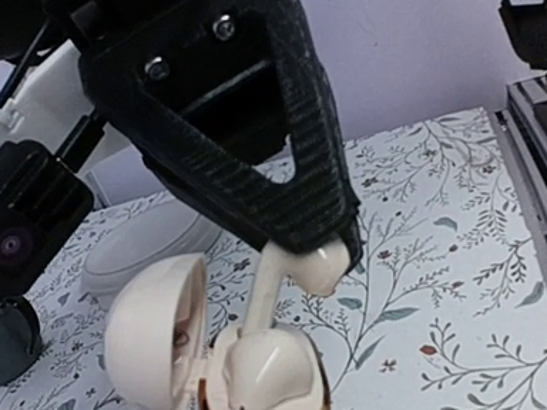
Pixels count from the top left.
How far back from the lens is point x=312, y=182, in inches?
about 4.1 in
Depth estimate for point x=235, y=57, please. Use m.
about 0.129 m
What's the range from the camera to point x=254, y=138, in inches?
about 5.7 in
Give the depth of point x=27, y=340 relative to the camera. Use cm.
about 42.7 cm
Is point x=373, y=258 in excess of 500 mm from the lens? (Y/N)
N
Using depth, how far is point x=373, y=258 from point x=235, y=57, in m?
about 0.281 m
